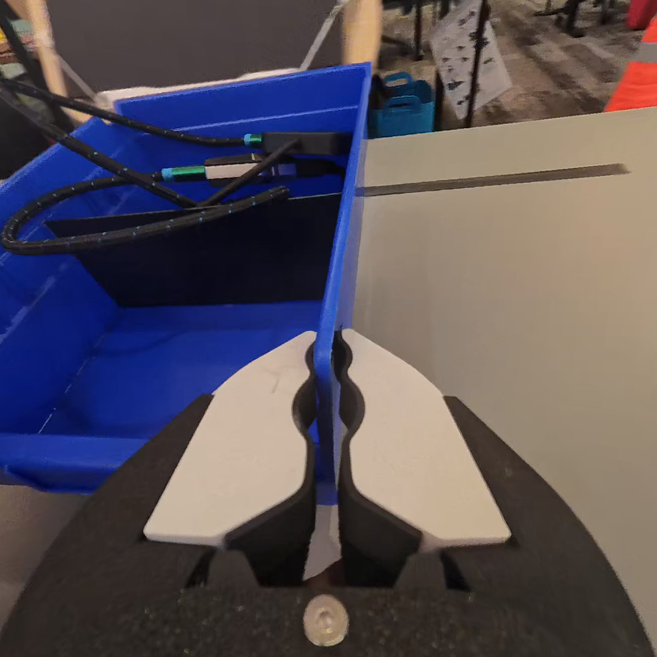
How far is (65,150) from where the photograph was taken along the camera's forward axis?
0.888ft

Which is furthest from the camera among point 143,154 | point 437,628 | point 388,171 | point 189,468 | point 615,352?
point 388,171

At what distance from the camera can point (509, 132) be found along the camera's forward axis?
0.54 meters

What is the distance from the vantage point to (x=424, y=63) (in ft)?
11.15

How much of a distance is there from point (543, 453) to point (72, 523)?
9.04 inches

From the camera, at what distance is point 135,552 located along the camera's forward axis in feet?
0.19

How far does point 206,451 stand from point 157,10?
45.0 centimetres

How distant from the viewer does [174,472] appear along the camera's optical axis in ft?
0.23

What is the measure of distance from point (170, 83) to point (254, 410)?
40.8cm

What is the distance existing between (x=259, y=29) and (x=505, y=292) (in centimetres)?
31.7

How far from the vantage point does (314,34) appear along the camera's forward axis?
35.4 cm

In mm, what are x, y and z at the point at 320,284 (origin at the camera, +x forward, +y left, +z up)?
(254, 5, 27)

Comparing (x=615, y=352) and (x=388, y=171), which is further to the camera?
(x=388, y=171)

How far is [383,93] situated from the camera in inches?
82.01

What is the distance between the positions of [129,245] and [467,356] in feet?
0.79

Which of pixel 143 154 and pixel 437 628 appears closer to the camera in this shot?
pixel 437 628

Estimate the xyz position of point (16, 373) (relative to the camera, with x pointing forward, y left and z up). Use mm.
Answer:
(214, 180, -28)

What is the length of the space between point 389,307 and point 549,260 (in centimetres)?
14.9

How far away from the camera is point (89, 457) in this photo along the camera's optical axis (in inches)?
5.53

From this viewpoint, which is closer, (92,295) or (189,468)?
(189,468)

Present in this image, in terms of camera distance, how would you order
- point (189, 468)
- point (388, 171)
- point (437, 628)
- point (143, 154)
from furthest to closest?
point (388, 171), point (143, 154), point (189, 468), point (437, 628)

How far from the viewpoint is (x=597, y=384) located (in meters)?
0.24

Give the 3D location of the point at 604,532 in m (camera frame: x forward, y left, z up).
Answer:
(0.177, -0.139, -0.104)
